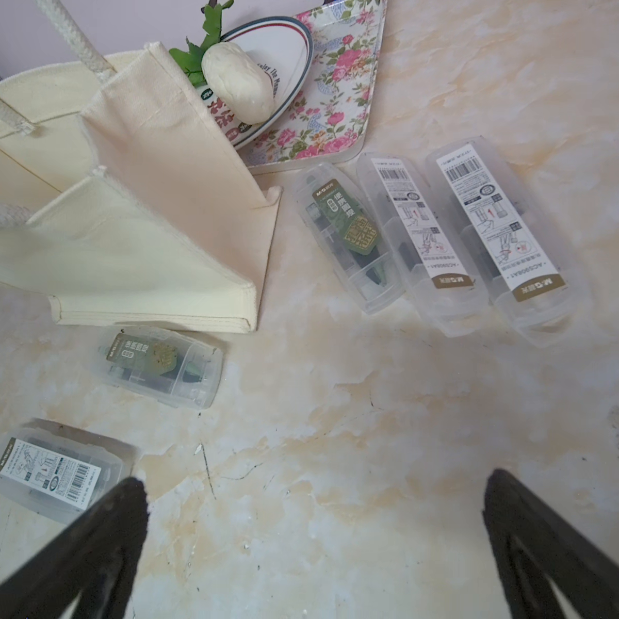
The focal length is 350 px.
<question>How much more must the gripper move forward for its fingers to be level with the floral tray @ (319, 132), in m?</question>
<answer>0.288 metres</answer>
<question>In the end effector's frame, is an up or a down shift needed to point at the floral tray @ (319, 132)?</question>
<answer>up</answer>
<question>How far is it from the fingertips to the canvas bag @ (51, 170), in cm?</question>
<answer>36.4 centimetres</answer>
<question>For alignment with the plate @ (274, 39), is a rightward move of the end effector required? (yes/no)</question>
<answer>no</answer>
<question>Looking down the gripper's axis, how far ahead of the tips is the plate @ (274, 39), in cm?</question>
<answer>39.7 centimetres</answer>
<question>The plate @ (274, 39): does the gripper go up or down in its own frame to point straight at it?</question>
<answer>up</answer>
